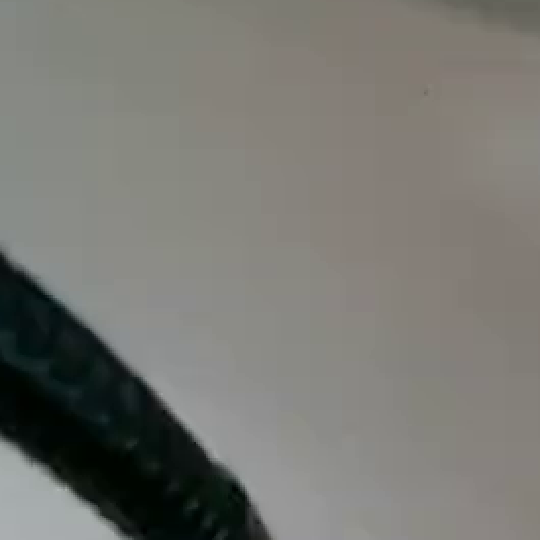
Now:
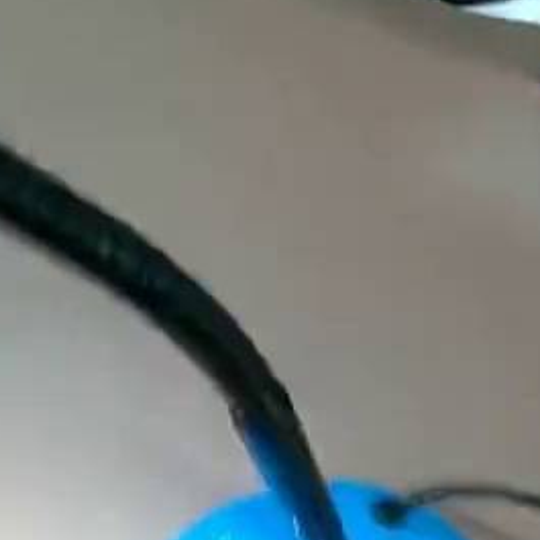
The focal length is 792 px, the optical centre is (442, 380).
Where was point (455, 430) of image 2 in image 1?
[519, 504]
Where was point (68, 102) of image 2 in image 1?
[46, 96]
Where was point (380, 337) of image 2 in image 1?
[416, 376]
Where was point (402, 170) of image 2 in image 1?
[444, 164]
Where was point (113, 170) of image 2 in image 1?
[91, 171]
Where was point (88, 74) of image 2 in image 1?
[72, 63]
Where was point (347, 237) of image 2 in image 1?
[374, 247]
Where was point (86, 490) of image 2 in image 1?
out of view
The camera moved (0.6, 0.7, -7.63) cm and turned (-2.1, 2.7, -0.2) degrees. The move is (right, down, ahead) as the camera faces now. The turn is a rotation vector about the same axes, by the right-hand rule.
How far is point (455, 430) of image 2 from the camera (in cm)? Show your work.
In image 1: (519, 504)
Lens distortion: small
Corrected for the turn = (519, 504) rotated by (2.1, -2.7, 0.2) degrees = (481, 474)
Shift in y = 474 - 430 = 44 px
Pixels from centre = 474 - 380 = 94 px
Depth = (focal length * move down - pixels from centre * move ahead) / shift = (792 * 0.7 - 94 * (-7.63)) / 44 = (554.4 - (-717.22)) / 44 = 1271.62 / 44 = 28.9 cm
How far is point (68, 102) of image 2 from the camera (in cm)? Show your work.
In image 1: (46, 96)
Lens distortion: small
Corrected for the turn = (46, 96) rotated by (2.1, -2.7, 0.2) degrees = (-7, 54)
Shift in x = -7 - 68 = -75 px
Pixels from centre = -7 - 442 = -449 px
Depth = (focal length * move right - pixels from centre * move ahead) / shift = (792 * 0.6 - (-449) * (-7.63)) / (-75) = (475.2 - 3425.87) / (-75) = -2950.67 / (-75) = 39.3 cm
